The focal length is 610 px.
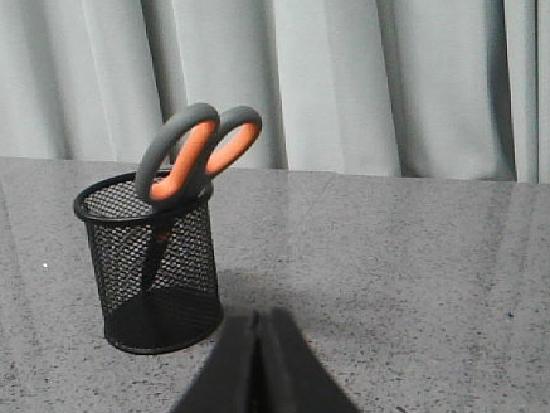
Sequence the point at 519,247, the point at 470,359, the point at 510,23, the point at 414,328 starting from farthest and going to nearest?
the point at 510,23 > the point at 519,247 > the point at 414,328 > the point at 470,359

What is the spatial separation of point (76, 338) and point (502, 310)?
286 mm

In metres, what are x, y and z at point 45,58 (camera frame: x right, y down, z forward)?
(-0.293, -0.189, 0.781)

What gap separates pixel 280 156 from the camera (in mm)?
722

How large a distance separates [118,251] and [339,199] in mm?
292

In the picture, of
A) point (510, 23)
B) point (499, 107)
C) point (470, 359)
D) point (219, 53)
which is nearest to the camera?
point (470, 359)

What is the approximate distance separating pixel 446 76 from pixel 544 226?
0.629 ft

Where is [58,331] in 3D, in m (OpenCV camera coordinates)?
(-0.150, 0.086, 0.427)

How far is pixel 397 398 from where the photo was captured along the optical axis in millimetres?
344

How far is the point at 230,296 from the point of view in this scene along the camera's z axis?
455 mm

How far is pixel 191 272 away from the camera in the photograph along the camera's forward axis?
39.0 cm

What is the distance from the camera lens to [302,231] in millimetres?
552

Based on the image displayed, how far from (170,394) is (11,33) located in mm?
575

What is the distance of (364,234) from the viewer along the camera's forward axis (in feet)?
1.757

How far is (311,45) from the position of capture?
0.634m

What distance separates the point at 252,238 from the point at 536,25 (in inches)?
12.90

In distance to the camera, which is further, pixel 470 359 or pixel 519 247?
pixel 519 247

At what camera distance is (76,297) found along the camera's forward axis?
1.542 feet

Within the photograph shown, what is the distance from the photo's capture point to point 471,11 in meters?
0.597

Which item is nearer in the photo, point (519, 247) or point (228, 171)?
point (519, 247)

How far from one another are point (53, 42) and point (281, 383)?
0.780 meters

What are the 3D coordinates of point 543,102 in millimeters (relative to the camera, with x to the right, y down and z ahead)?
(256, -99, 597)

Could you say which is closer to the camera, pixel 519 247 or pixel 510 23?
pixel 519 247
